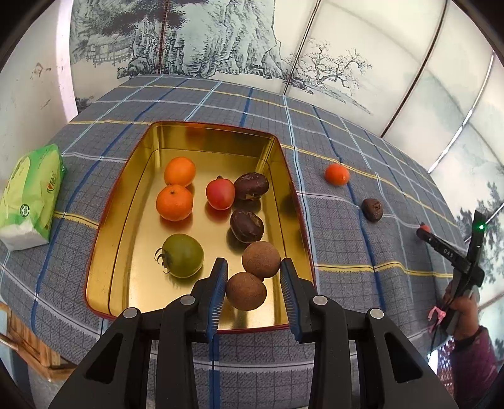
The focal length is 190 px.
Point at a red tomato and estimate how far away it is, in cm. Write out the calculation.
Location: (219, 189)
Opposite edges: (220, 176), (220, 210)
Size in the image = 210 - 176 = 34 px
Physical size ≈ 3.7 cm
Distance = focal length × physical size / size in the image = 190 × 3.7 / 34 = 20.7 cm
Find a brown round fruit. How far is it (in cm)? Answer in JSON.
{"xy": [245, 290], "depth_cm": 10.4}
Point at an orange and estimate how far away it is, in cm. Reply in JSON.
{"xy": [181, 169], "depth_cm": 20.0}
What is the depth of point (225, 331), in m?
0.106
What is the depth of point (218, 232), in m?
0.203
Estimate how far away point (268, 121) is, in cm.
38.5
